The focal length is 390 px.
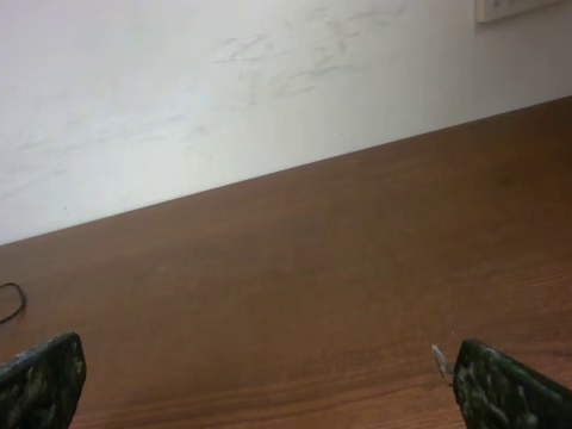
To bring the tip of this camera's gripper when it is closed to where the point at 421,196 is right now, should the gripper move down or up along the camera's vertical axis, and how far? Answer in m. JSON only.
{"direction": "up", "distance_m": 0.057}

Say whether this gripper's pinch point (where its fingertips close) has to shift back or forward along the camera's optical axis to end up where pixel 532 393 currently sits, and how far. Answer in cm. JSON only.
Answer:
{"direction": "back", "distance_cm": 2.5}

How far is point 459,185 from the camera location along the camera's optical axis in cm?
46.6

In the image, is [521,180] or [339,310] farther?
[521,180]

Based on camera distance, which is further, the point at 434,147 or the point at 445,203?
the point at 434,147

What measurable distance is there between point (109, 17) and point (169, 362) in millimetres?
452

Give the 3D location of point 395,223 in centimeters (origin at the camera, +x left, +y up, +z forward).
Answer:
(-12.0, -1.0, 43.0)

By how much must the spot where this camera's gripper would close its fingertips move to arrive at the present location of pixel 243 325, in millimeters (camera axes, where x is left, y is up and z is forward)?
(35, -67, 255)

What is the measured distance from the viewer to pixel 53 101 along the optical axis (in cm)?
55.0

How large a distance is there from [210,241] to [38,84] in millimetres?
343

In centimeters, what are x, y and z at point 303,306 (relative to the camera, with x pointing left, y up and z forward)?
(-1.5, -8.4, 35.4)

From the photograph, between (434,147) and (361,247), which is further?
(434,147)

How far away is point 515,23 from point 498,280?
1.380 ft

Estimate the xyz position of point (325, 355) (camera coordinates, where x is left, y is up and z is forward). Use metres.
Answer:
(-0.031, -0.110, 0.301)

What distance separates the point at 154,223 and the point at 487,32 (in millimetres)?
557

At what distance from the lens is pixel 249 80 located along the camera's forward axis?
1.837 feet

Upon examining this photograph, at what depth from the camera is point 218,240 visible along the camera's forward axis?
0.49 metres

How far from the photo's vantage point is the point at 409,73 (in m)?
0.57

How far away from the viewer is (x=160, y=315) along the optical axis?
39.1 centimetres

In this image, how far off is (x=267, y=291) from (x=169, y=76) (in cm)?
35.3

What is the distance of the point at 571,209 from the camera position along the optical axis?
38.3 centimetres

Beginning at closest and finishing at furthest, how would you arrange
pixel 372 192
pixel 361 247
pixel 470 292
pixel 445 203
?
1. pixel 470 292
2. pixel 361 247
3. pixel 445 203
4. pixel 372 192

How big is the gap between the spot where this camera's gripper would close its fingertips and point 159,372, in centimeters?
27.3

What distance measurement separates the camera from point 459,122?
2.020 feet

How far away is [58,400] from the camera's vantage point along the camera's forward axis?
8.2 cm

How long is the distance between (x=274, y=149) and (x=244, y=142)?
0.05 meters

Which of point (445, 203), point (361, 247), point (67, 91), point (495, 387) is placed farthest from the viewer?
point (67, 91)
